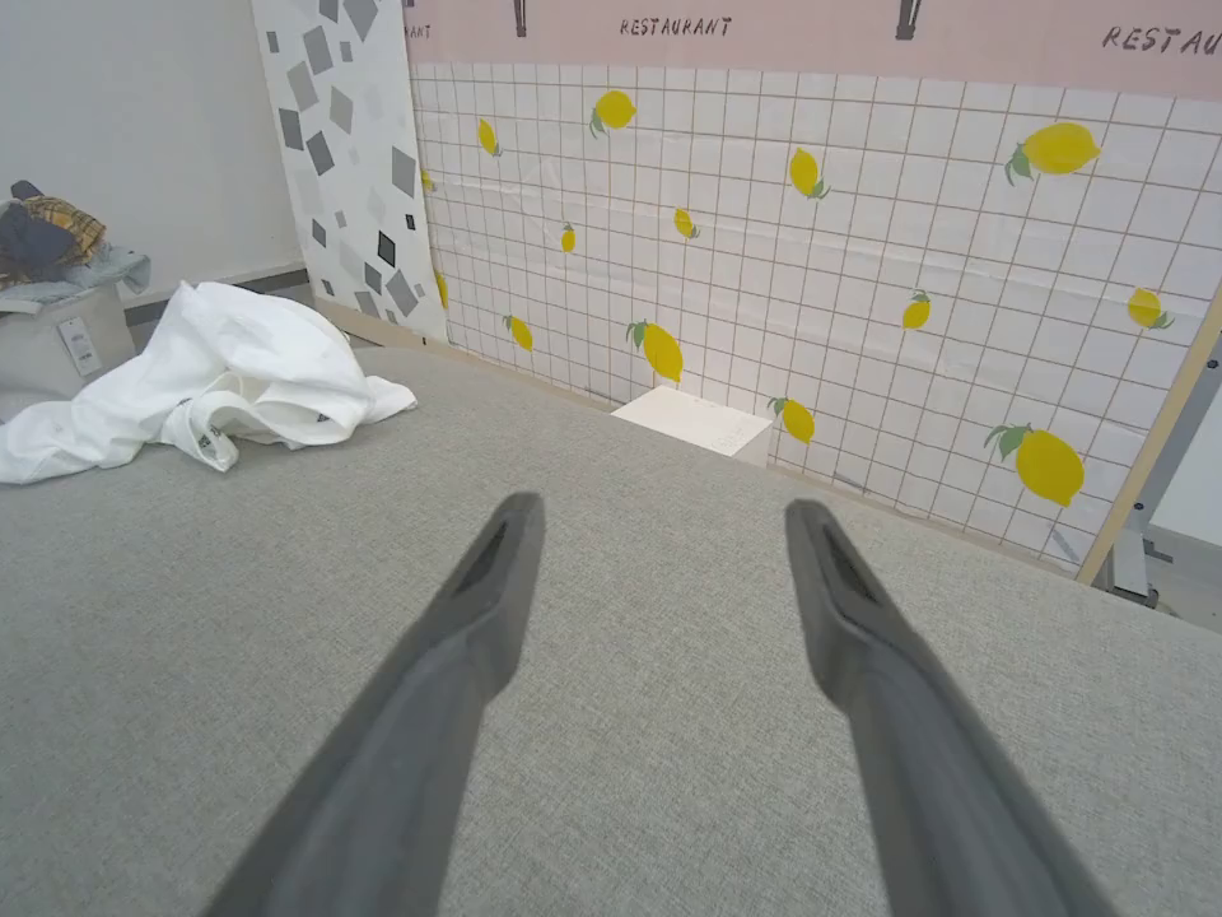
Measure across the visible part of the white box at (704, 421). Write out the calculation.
Real span ≈ 22.9 cm
Edges: (636, 399), (766, 442)
Apparent span = √((766 - 636)² + (442 - 399)²) = 137 px
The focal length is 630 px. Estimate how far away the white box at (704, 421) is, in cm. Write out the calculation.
Distance = focal length × real span / apparent span = 630 × 22.9 / 137 = 105.3 cm
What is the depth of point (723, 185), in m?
0.889
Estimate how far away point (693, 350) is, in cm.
103.5
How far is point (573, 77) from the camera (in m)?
0.955
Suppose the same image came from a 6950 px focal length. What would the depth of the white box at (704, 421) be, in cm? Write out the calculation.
Distance = focal length × real span / apparent span = 6950 × 22.9 / 137 = 1161.7 cm
